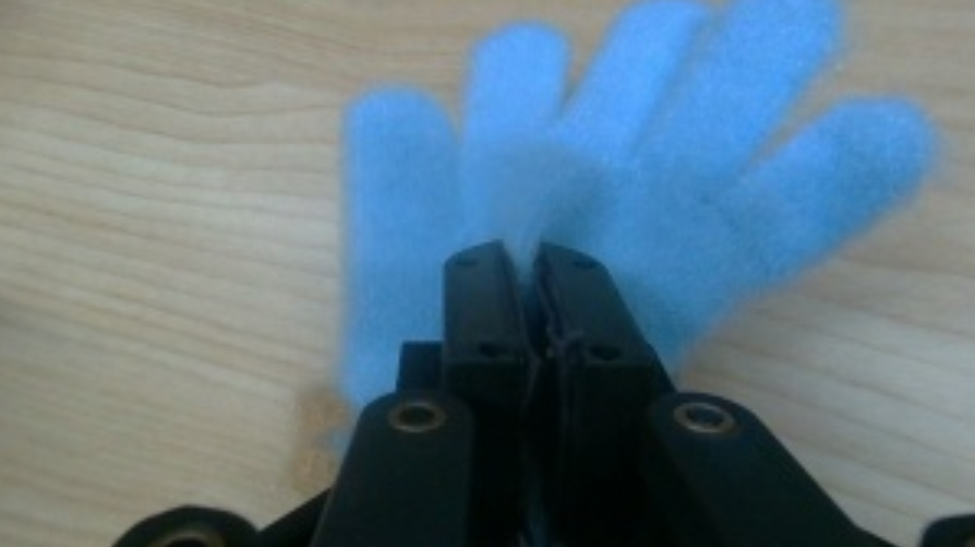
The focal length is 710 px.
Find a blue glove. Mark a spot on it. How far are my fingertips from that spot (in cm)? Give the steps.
Where the fingertips would meet: at (502, 329), depth ≈ 11.2 cm
Blue glove: at (629, 168), depth ≈ 15.1 cm
Forward = object depth - fingertip depth = 15.1 - 11.2 = 3.9 cm
Right of the fingertips ≈ 3.0 cm
Down from the fingertips ≈ -3.1 cm
Straight-line distance = √(forward² + right² + down²) = √(3.9² + 3.0² + (-3.1)²) = 5.8 cm
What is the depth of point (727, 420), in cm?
7.2
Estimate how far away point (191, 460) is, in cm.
14.5
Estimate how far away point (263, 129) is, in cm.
18.2
